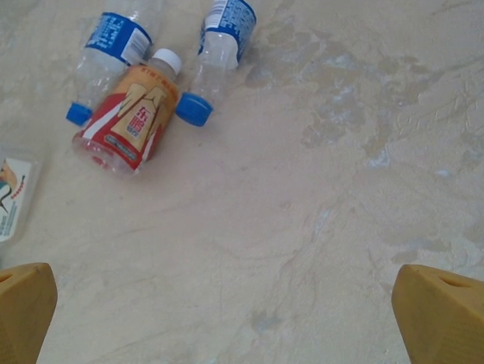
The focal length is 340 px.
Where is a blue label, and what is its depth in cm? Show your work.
Pixel: (118, 36)
Edges: (96, 28), (146, 49)
Apparent span = √((146 - 96)² + (49 - 28)²) = 54 px
Real span ≈ 5.2 cm
Distance = focal length × real span / apparent span = 340 × 5.2 / 54 = 32.7 cm
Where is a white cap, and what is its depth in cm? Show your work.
Pixel: (163, 54)
Edges: (156, 51), (180, 67)
Apparent span = √((180 - 156)² + (67 - 51)²) = 29 px
Real span ≈ 2.8 cm
Distance = focal length × real span / apparent span = 340 × 2.8 / 29 = 32.8 cm
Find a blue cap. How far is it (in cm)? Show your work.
Pixel: (193, 108)
Edges: (179, 102), (208, 116)
Apparent span = √((208 - 179)² + (116 - 102)²) = 32 px
Real span ≈ 2.8 cm
Distance = focal length × real span / apparent span = 340 × 2.8 / 32 = 29.7 cm
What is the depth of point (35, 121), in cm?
38.8
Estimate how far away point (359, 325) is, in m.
0.25
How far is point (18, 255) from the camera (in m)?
0.34
